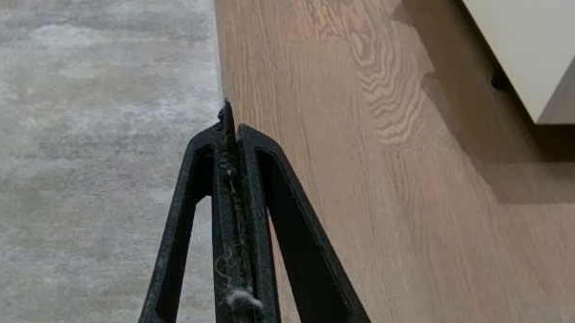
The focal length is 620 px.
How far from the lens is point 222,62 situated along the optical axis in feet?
3.98

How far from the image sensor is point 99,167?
3.236 ft

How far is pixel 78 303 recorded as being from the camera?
32.13 inches

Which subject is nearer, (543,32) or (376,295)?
(376,295)

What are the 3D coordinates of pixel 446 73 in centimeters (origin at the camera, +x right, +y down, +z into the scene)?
(29.8, -16.9, 126.8)

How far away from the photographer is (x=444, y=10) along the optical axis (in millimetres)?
1421

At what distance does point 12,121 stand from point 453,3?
972 millimetres

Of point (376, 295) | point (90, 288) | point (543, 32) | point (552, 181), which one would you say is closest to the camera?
point (90, 288)

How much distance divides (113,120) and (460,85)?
0.66 metres

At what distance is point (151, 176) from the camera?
38.90 inches

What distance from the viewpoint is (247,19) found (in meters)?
1.32

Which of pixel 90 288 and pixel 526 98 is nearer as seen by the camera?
pixel 90 288

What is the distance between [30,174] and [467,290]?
689mm

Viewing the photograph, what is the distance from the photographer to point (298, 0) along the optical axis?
1.39 metres

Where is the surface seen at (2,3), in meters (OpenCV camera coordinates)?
(-0.615, -0.344, 1.259)

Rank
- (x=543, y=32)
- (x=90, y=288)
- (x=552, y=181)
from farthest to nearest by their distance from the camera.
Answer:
1. (x=552, y=181)
2. (x=543, y=32)
3. (x=90, y=288)

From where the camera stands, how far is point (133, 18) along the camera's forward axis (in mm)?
1276

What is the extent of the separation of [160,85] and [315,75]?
29.7 centimetres

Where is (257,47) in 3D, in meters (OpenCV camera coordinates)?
(-0.066, -0.228, 1.258)

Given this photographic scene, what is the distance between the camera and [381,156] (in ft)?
3.58

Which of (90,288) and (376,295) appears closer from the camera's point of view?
(90,288)

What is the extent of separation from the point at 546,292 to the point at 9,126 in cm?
88.4

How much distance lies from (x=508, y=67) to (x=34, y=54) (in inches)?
33.68
